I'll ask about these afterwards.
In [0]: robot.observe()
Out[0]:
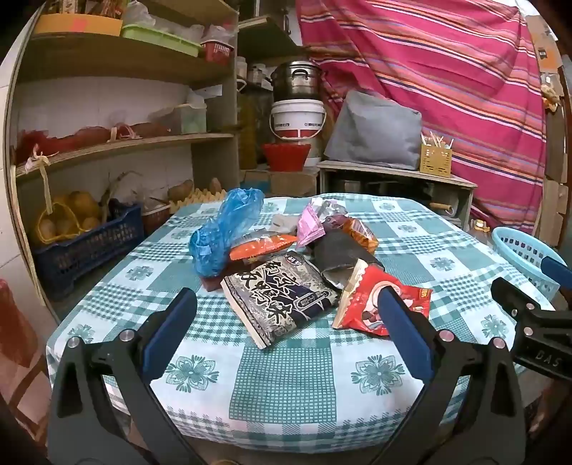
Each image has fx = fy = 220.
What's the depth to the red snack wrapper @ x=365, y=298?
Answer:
about 21.6 cm
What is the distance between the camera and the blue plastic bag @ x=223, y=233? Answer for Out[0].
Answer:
about 25.1 cm
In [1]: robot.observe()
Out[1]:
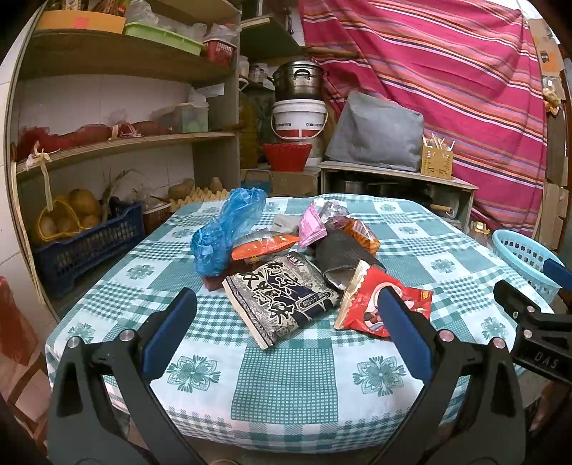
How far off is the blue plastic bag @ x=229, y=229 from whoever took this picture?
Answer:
about 25.4 cm
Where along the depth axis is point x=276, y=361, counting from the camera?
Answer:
about 16.6 cm
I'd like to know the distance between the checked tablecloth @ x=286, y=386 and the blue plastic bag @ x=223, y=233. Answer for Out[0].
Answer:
about 17.7 cm
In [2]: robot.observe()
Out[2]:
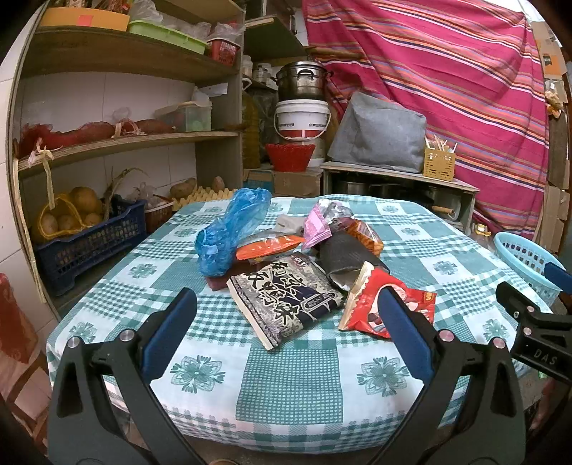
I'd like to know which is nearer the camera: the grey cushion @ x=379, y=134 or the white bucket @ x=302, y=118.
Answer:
the grey cushion
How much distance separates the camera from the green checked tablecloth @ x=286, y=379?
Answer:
about 14.8 cm
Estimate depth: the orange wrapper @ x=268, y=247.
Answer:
about 26.8 cm
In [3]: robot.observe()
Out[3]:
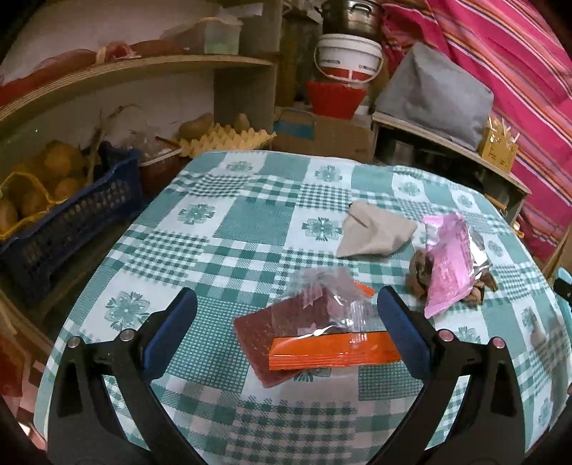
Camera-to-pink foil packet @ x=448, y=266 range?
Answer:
about 12.9 cm
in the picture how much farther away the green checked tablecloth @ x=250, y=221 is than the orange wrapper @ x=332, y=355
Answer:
about 15.6 cm
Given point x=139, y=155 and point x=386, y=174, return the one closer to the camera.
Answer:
point x=139, y=155
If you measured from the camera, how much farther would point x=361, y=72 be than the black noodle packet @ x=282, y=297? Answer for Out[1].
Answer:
about 79.9 cm
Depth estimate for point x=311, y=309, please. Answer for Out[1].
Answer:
about 20.4 cm
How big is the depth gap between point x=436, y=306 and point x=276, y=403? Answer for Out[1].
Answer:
about 8.2 cm
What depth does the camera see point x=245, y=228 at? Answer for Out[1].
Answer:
about 27.5 cm
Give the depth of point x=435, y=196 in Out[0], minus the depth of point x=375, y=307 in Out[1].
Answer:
72.7 cm
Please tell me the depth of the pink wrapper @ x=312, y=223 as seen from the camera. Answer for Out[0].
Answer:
about 28.4 cm
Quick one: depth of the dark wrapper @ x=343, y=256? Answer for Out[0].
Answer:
about 24.7 cm
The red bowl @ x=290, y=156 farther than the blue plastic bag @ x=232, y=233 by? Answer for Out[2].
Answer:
about 68.6 cm
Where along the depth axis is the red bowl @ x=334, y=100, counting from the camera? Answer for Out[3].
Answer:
about 66.3 cm
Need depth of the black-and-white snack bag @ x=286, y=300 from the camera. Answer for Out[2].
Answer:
about 21.0 cm
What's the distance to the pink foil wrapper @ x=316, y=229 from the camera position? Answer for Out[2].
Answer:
about 28.5 cm
